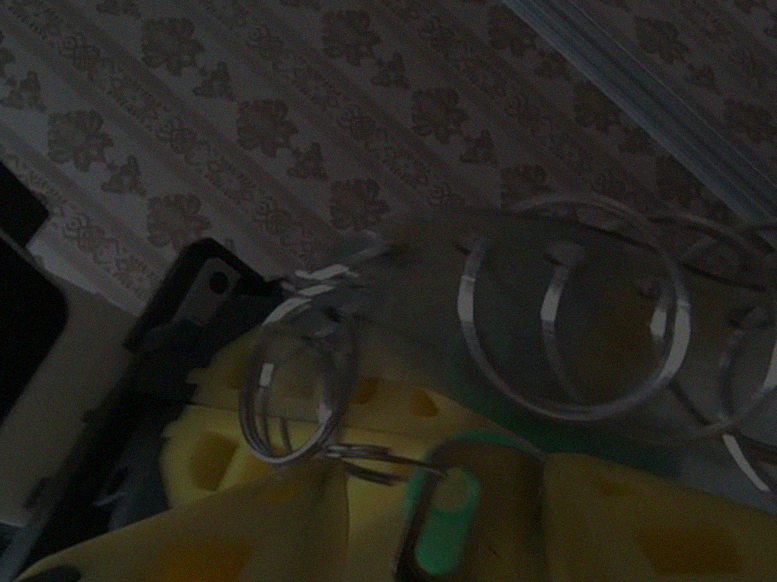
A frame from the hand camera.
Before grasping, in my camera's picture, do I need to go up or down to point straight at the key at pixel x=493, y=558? down
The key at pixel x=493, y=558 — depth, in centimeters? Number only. 9.6
